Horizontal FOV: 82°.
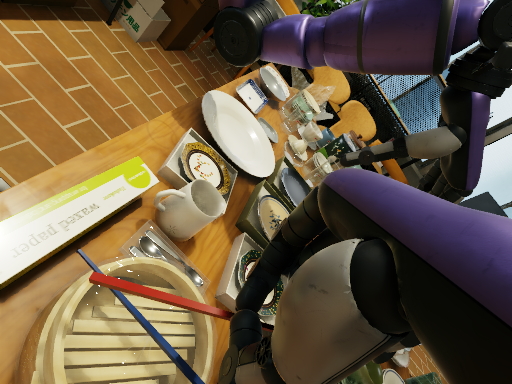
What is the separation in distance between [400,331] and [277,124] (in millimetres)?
1081

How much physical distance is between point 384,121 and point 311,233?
10.736ft

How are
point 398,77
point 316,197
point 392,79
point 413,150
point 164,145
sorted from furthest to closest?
point 392,79 → point 398,77 → point 164,145 → point 413,150 → point 316,197

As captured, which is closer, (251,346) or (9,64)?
(251,346)

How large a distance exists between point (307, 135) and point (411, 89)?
2413mm

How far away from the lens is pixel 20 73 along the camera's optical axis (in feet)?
3.98

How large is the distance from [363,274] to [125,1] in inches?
88.65

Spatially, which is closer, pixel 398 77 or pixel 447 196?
pixel 447 196

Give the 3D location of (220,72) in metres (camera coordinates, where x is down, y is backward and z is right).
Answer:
(-1.097, -2.699, -0.326)

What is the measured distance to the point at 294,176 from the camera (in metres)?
0.96

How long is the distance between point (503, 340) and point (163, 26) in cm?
236.9

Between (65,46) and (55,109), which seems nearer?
(55,109)

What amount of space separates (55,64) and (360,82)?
272.5 centimetres

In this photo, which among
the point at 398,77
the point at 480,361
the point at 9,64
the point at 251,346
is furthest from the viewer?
the point at 398,77

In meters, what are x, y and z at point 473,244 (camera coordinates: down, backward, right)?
(0.016, -0.091, 0.068)

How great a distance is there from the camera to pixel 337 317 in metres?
0.12

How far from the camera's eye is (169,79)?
201.8 centimetres

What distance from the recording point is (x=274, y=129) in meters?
1.10

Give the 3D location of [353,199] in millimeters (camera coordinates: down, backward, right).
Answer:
(4, -158, 52)

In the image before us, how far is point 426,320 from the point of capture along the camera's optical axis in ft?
0.30

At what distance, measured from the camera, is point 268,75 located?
123.6 cm

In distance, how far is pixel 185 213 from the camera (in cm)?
46.4

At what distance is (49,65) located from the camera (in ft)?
4.39
